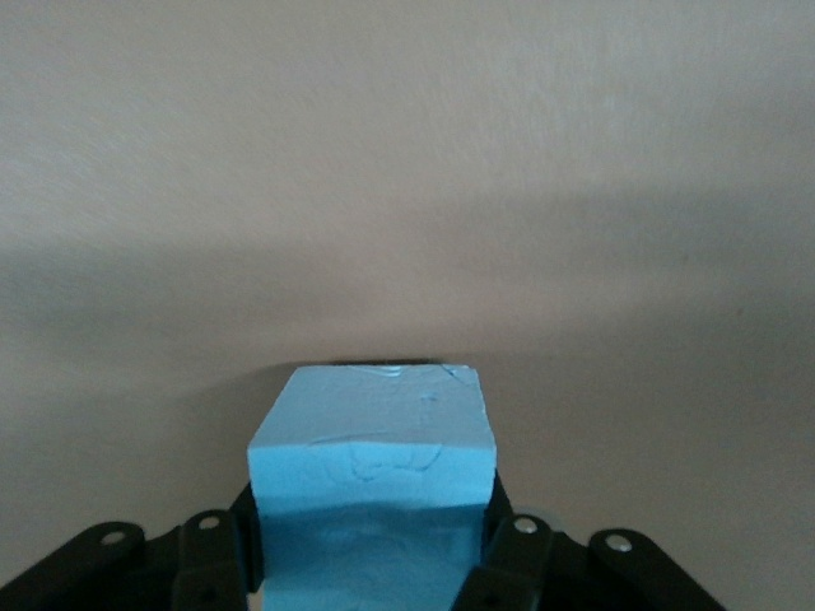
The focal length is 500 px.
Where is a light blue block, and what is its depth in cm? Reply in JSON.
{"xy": [372, 458], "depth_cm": 11.5}
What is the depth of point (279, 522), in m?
0.118
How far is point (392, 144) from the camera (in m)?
0.161
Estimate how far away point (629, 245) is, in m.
0.180
